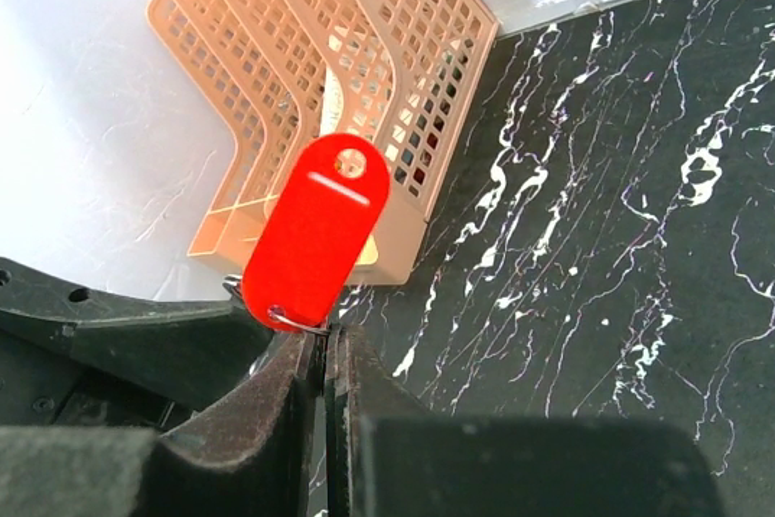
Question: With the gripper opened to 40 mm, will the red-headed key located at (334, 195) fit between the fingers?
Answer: Yes

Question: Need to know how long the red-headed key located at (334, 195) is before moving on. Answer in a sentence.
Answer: In real life, the red-headed key located at (334, 195) is about 52 mm long.

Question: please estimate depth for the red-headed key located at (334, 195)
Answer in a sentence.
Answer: From the viewpoint of this photo, the red-headed key located at (334, 195) is 143 mm away.

